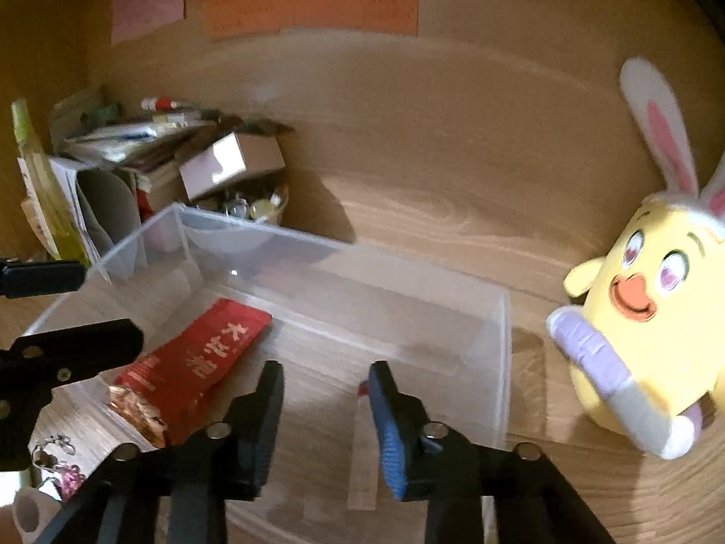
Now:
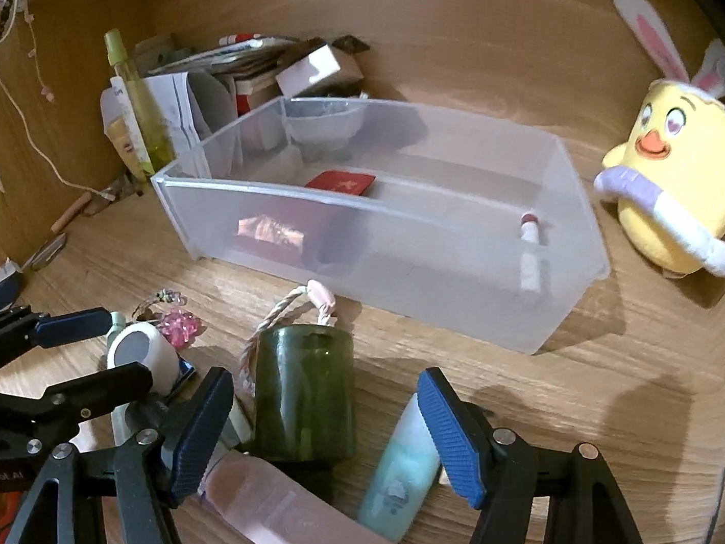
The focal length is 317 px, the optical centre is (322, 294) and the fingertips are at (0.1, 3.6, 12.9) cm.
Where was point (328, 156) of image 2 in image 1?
[229, 272]
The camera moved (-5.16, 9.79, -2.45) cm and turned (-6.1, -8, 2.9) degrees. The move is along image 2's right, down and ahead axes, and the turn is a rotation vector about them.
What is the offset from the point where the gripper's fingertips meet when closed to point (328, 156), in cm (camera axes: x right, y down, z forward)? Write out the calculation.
Match in image 1: (229, 272)
Lens distortion: too large to triangulate
Depth by eye ≈ 29.3 cm
Right of the camera ≈ 0.5 cm
Down from the camera ≈ -13.7 cm
Offset = (right, down, depth) − fingertips = (0.5, -13.7, 29.3) − (0.1, 3.6, 12.9) = (0.4, -17.3, 16.4) cm
Between the fingers? no
